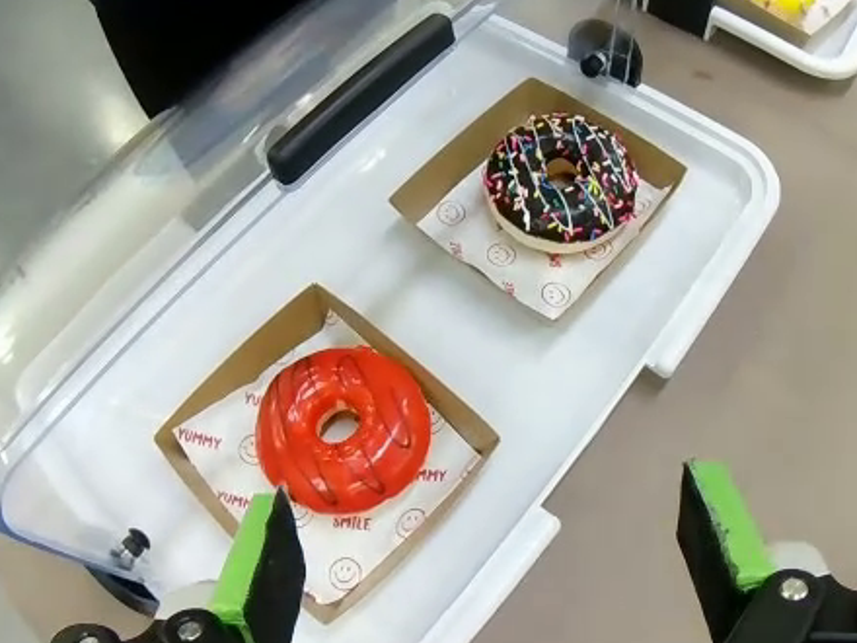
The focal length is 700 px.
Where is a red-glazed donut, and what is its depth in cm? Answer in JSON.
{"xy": [351, 476], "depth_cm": 33.9}
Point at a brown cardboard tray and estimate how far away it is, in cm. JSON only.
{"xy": [300, 316], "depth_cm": 39.9}
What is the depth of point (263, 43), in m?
0.307
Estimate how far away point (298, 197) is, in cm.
46.8
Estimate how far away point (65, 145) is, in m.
1.785
